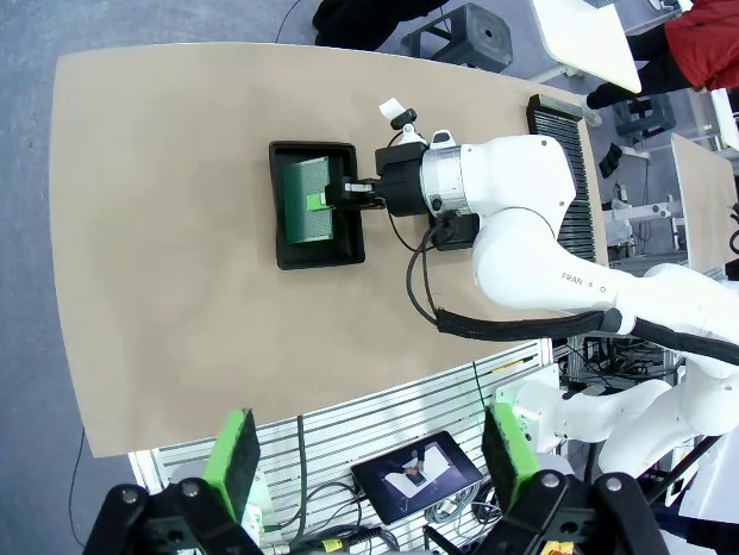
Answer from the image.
How far is the surface at [193, 16] from the surface at [640, 17]? Round it. Reply in plain English.

The actual distance between the surface at [193, 16] and the surface at [640, 17] is close to 4.2m.

Depth estimate for the surface at [665, 170], please. Round it. Reply in plain English.

In this image, the depth of the surface at [665, 170] is roughly 3.2m.

Is the surface at [193, 16] further away from the camera than the surface at [56, 56]? Answer yes or no.

Yes.

what depth is the surface at [41, 409] at
Round it. Reply in plain English.

The depth of the surface at [41, 409] is 1.1m.

Quick one: the surface at [640, 17] nearer the lens than the surface at [126, 476]? Answer yes or no.

No.

Find the distance between the surface at [82, 474] and the camera. Round it. Reply in plain English.

Relative to the camera, the surface at [82, 474] sits at a depth of 1.1m.

